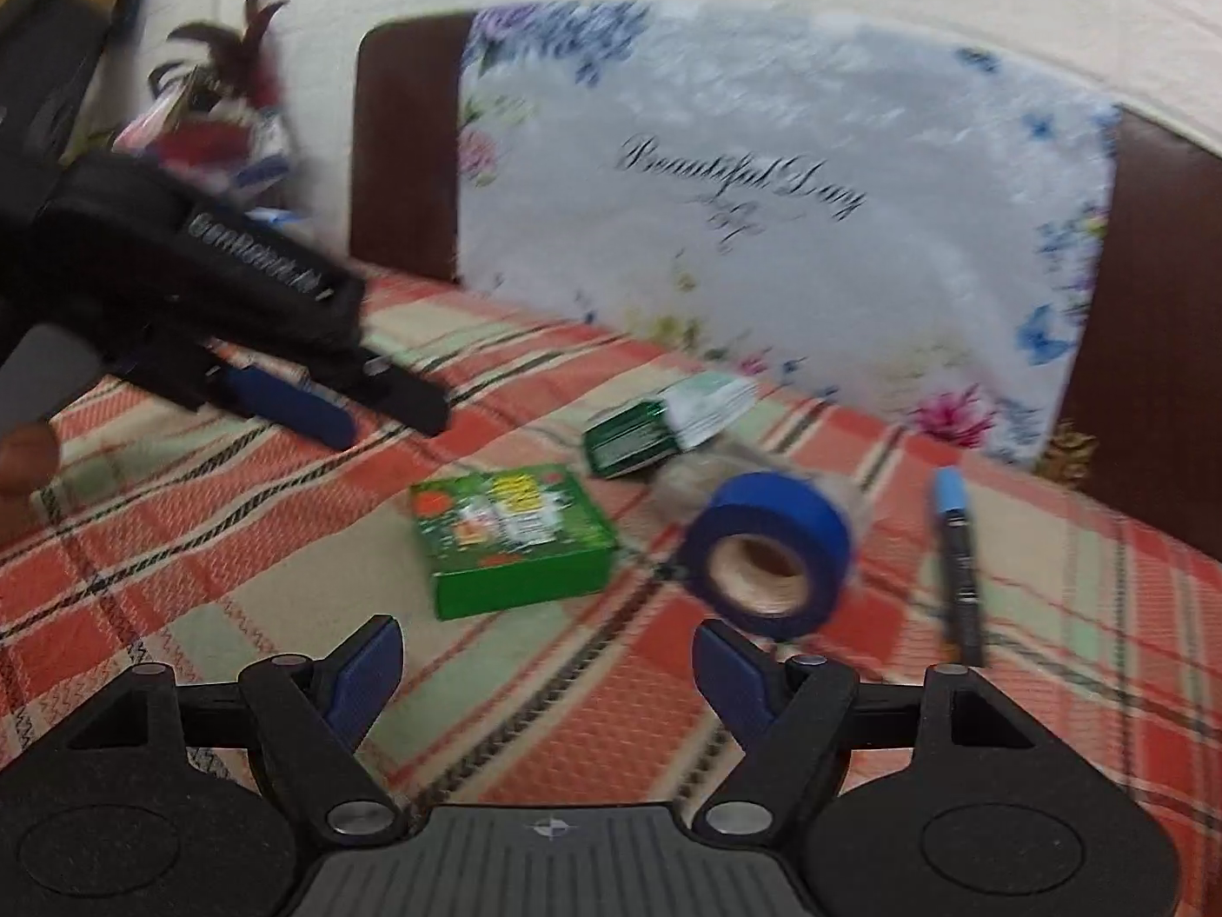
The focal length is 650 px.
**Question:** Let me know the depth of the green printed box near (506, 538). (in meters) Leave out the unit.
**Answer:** 0.207

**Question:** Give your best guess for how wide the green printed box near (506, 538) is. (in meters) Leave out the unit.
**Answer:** 0.062

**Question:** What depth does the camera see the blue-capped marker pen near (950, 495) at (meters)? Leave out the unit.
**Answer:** 0.254

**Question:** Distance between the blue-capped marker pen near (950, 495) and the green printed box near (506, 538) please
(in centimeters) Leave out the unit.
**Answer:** 20.1

